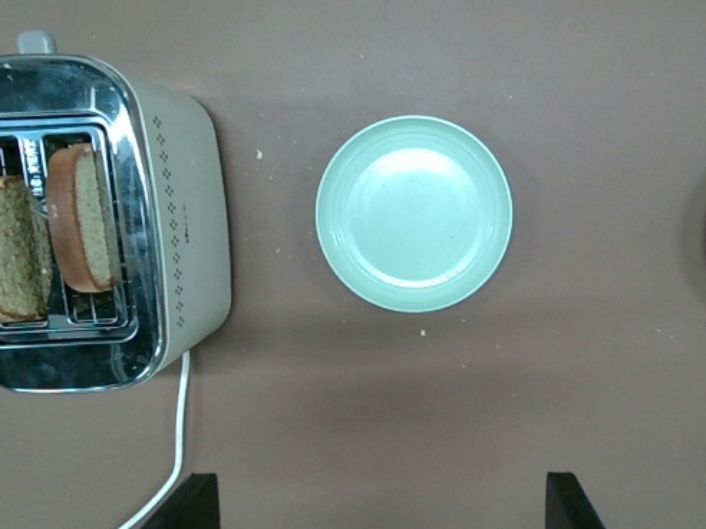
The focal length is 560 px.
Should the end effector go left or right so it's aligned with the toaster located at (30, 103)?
left
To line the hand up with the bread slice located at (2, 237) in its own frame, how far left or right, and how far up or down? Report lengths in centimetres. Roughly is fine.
28 left and 7 up
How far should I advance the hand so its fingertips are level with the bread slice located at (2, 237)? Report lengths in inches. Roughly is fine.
9
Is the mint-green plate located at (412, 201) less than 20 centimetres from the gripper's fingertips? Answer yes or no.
No.
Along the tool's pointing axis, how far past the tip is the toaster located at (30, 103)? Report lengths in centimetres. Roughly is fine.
24
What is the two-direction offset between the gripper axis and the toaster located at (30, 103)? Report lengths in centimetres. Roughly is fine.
26 left and 16 up
